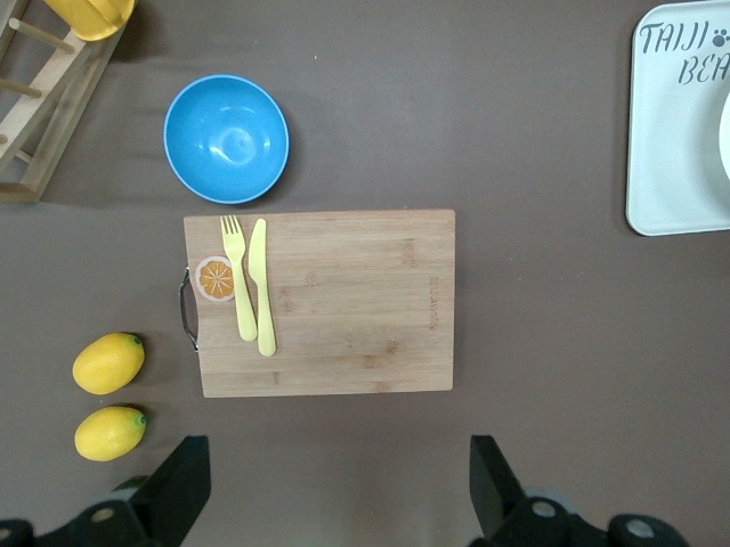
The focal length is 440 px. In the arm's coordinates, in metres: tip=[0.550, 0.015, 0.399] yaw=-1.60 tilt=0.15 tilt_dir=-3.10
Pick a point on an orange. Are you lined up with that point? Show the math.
Orange: pixel (213, 274)
Where the gripper would land: (356, 254)
Error right in the image ~ -0.176 m
Error up in the image ~ -0.019 m
Image right, in the arm's axes = (cos(yaw), sin(yaw)) = (cos(-1.60), sin(-1.60)) = (-0.029, -1.000)
Image up, in the arm's axes = (-sin(yaw), cos(yaw)) = (1.000, -0.029)
Move = error right * image right + error up * image up = -0.176 * (-0.029, -1.000) + (-0.019) * (1.000, -0.029) = (-0.014, 0.177) m
Target = tip + move = (0.550, 0.015) + (-0.014, 0.177) = (0.536, 0.192) m
Distance to move = sqrt((-0.014)**2 + 0.177**2) = 0.178 m
Lined up (within 0.02 m)? 0.178 >= 0.02, so no
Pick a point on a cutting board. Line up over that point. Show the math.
Cutting board: pixel (361, 279)
Where the gripper would land: (356, 254)
Error right in the image ~ 0.005 m
Error up in the image ~ -0.032 m
Image right, in the arm's axes = (cos(yaw), sin(yaw)) = (cos(-1.60), sin(-1.60)) = (-0.029, -1.000)
Image up, in the arm's axes = (-sin(yaw), cos(yaw)) = (1.000, -0.029)
Move = error right * image right + error up * image up = 0.005 * (-0.029, -1.000) + (-0.032) * (1.000, -0.029) = (-0.032, -0.004) m
Target = tip + move = (0.550, 0.015) + (-0.032, -0.004) = (0.518, 0.011) m
Distance to move = sqrt((-0.032)**2 + (-0.004)**2) = 0.032 m
Lined up before the move (within 0.02 m)? 0.032 >= 0.02, so no
